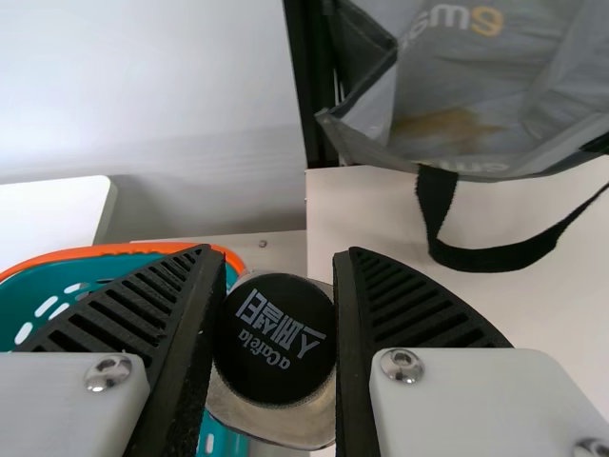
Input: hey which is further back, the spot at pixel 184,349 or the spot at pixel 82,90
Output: spot at pixel 82,90
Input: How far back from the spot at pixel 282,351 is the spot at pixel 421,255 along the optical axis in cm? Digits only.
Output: 28.9
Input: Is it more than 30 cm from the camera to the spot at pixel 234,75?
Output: Yes
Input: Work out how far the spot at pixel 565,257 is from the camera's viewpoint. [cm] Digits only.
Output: 37.7
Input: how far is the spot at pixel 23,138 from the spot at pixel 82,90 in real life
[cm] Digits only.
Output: 17.5
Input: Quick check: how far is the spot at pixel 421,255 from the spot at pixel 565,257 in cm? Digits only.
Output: 14.5
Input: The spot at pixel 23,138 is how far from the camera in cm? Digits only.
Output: 64.3
